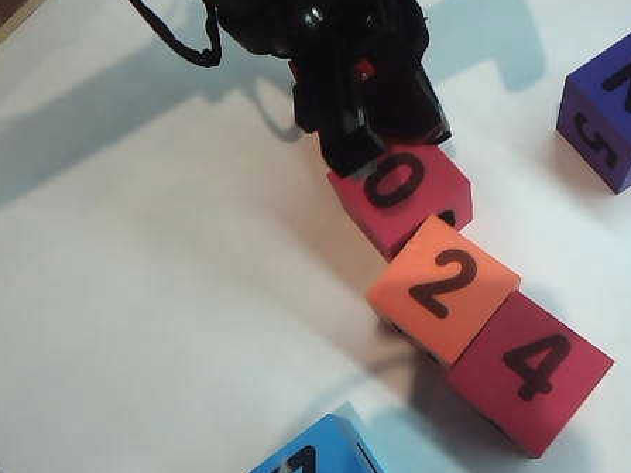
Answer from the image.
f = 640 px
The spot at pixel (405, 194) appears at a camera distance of 11.9 in.
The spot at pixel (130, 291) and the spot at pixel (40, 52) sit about 7.5 in from each other.
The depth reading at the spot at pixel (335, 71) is 8.7 in.
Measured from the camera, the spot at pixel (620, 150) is 11.6 in away.
